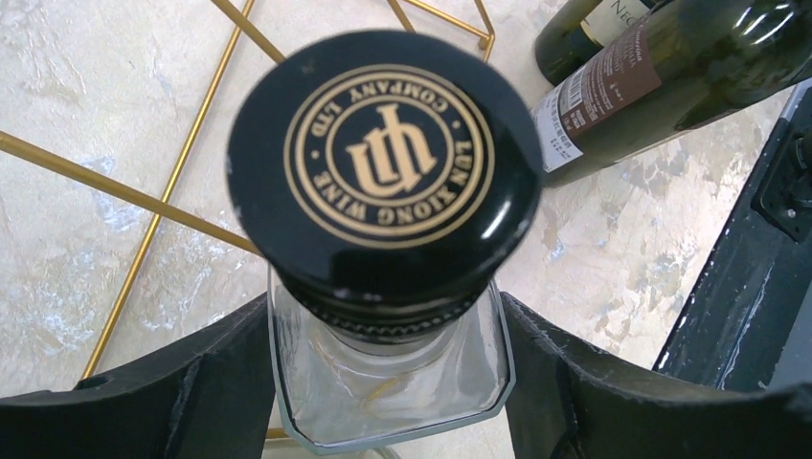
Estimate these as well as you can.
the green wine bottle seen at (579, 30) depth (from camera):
13.2 in
